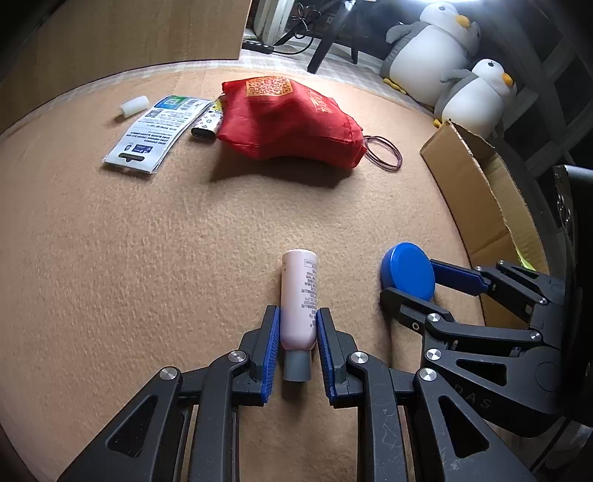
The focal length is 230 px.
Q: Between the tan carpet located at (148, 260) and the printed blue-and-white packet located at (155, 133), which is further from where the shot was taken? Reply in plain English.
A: Comparing the printed blue-and-white packet located at (155, 133) with the tan carpet located at (148, 260), the object at greater depth is the printed blue-and-white packet.
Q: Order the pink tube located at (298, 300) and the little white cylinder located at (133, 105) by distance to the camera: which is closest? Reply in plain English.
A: Between the pink tube located at (298, 300) and the little white cylinder located at (133, 105), the lens is nearest to the pink tube.
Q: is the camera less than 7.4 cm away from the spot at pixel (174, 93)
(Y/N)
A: N
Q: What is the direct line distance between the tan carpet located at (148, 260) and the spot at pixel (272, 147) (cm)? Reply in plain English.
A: The Euclidean distance from the tan carpet located at (148, 260) to the spot at pixel (272, 147) measures 11 cm.
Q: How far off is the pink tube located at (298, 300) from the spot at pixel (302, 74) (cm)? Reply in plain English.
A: The spot at pixel (302, 74) and the pink tube located at (298, 300) are 32 cm apart.
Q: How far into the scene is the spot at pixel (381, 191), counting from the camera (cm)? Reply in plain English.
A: From the lens, the spot at pixel (381, 191) is about 19 cm away.
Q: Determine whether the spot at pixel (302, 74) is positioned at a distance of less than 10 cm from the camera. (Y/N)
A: N
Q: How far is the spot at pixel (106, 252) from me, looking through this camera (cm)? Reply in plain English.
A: In camera coordinates, the spot at pixel (106, 252) has a depth of 11 cm.
